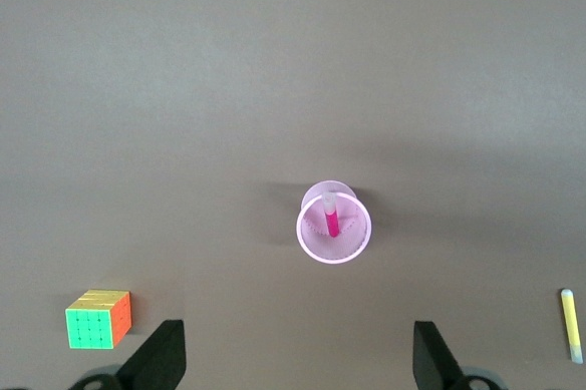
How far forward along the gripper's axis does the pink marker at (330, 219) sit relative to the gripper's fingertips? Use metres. 0.337 metres.
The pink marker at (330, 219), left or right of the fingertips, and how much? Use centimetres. Right 1.8 centimetres.
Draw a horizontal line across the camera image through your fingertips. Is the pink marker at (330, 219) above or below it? Above.
